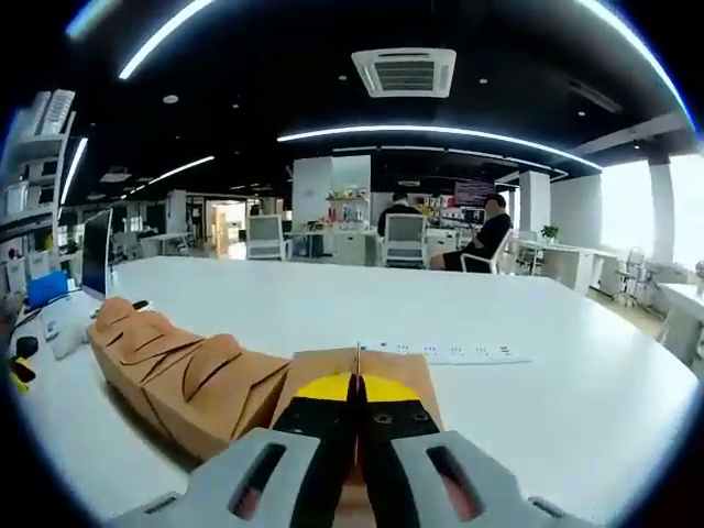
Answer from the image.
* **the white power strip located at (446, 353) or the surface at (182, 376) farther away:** the white power strip located at (446, 353)
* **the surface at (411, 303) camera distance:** 534 millimeters
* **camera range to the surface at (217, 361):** 136 millimeters
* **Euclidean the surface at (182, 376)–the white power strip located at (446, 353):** 331 millimeters
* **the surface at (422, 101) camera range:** 2424 millimeters
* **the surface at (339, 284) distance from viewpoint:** 680 millimeters
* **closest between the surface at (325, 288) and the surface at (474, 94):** the surface at (325, 288)
